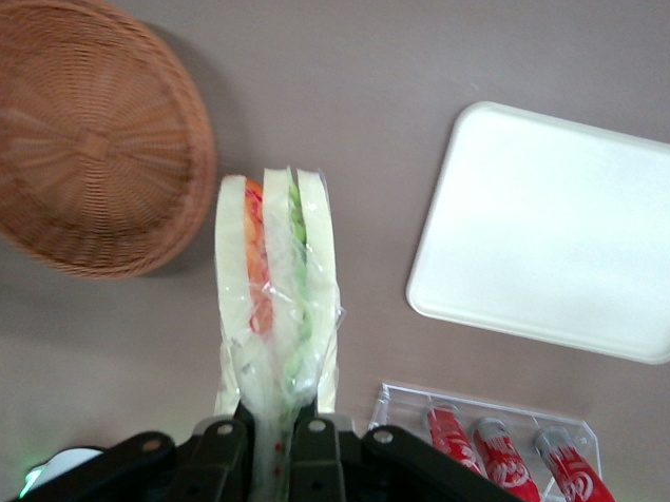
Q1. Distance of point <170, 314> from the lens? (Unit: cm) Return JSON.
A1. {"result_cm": 55.5}

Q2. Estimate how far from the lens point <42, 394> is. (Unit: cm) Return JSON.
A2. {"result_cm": 60.2}

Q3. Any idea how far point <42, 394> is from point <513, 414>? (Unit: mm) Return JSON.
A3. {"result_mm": 693}

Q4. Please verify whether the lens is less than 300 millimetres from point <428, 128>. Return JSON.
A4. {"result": false}

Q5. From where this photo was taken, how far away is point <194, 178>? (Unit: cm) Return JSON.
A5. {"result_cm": 46.7}

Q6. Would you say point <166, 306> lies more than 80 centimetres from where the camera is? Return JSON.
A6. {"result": false}

